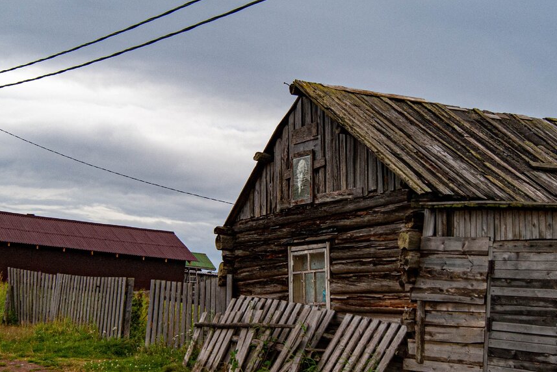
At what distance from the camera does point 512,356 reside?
909cm

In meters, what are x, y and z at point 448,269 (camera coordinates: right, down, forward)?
(2.50, 1.22, 10.21)

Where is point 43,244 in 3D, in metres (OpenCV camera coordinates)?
(-10.70, 2.66, 32.05)

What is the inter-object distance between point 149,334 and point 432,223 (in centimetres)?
807

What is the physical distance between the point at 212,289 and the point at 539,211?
8406mm

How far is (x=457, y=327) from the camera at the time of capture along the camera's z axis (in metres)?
9.91

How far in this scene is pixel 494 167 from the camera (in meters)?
13.0

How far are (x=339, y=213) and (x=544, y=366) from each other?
5.20 metres

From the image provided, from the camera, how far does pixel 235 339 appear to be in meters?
12.5

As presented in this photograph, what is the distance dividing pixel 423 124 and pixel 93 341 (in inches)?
358

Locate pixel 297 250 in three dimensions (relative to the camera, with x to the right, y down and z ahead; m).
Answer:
(0.38, 1.30, 14.07)

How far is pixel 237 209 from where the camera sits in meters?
16.2

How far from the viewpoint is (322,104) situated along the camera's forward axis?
44.3 ft

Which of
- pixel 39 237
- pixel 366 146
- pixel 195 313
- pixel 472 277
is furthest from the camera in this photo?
pixel 39 237

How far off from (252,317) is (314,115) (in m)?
4.34

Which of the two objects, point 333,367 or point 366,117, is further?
point 366,117

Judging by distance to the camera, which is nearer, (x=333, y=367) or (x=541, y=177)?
(x=333, y=367)

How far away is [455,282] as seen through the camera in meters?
10.1

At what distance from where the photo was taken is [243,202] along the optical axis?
53.0 feet

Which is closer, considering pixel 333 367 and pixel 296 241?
pixel 333 367

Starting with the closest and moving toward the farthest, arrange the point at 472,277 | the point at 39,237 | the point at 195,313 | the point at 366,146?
the point at 472,277 → the point at 366,146 → the point at 195,313 → the point at 39,237

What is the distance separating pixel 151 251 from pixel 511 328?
2883 centimetres

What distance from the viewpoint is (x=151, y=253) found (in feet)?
119
